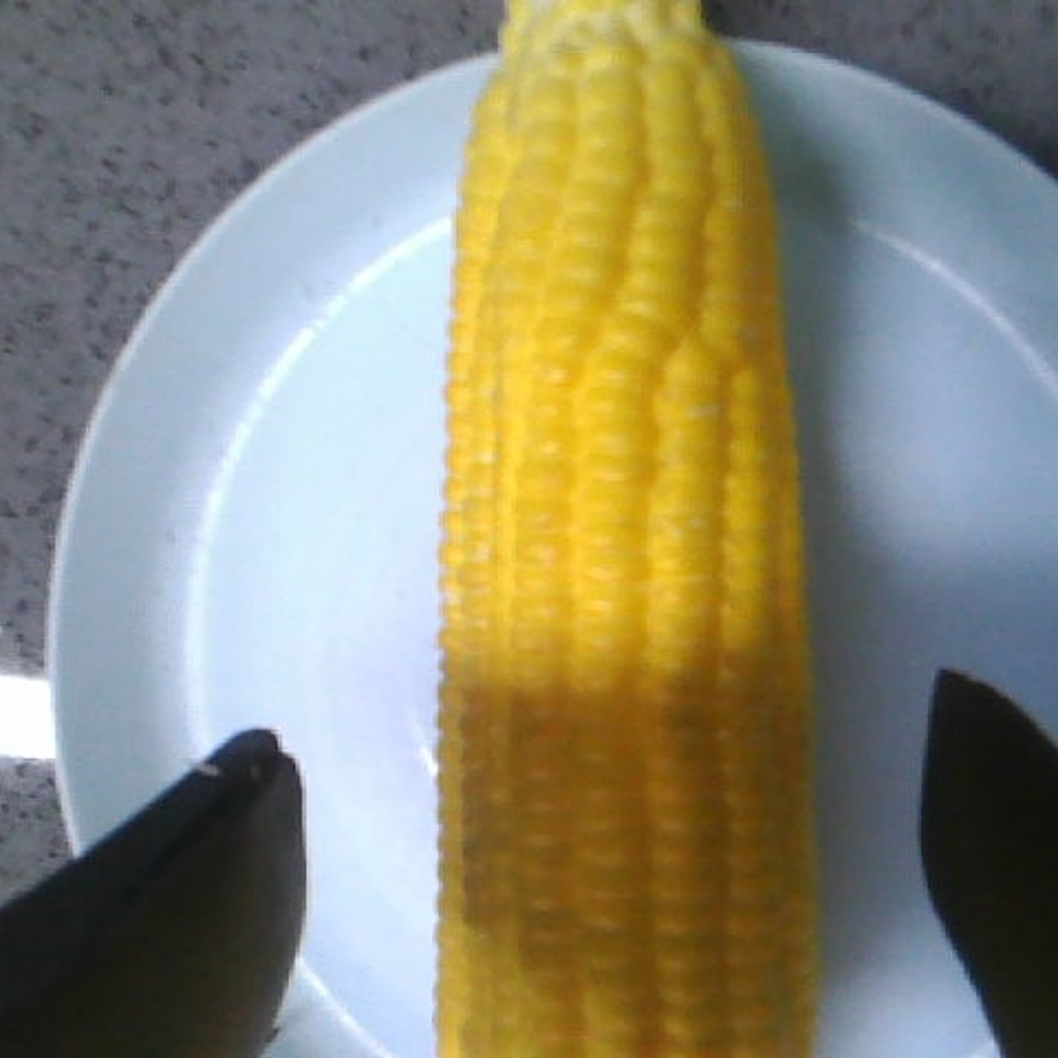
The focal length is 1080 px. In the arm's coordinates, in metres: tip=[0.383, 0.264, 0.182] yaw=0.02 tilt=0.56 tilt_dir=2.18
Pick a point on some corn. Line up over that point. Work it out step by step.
Corn: pixel (629, 847)
Going straight down, the gripper lands at: (651, 788)
Error right in the picture ≈ -0.003 m
Error up in the picture ≈ -0.007 m
Picture right, in the arm's axes = (cos(yaw), sin(yaw)) = (cos(0.02), sin(0.02)) = (1.000, 0.020)
Picture up, in the arm's axes = (-sin(yaw), cos(yaw)) = (-0.020, 1.000)
Move = error right × picture right + error up × picture up = -0.003 × (1.000, 0.020) + (-0.007) × (-0.020, 1.000) = (-0.003, -0.007) m
New position = tip + move = (0.383, 0.264) + (-0.003, -0.007) = (0.380, 0.257) m
Length of the move = √((-0.003)² + (-0.007)²) = 0.008 m
Already lined up (within 0.02 m)? 0.008 < 0.02, so yes
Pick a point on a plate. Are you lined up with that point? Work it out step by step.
Plate: pixel (1039, 505)
Going straight down, the gripper lands at: (651, 788)
Error right in the picture ≈ 0.044 m
Error up in the picture ≈ 0.033 m
Picture right, in the arm's axes = (cos(yaw), sin(yaw)) = (cos(0.02), sin(0.02)) = (1.000, 0.020)
Picture up, in the arm's axes = (-sin(yaw), cos(yaw)) = (-0.020, 1.000)
Move = error right × picture right + error up × picture up = 0.044 × (1.000, 0.020) + 0.033 × (-0.020, 1.000) = (0.043, 0.034) m
New position = tip + move = (0.383, 0.264) + (0.043, 0.034) = (0.426, 0.298) m
Length of the move = √(0.043² + 0.034²) = 0.055 m
Lined up (within 0.02 m)? 0.055 ≥ 0.02, so no
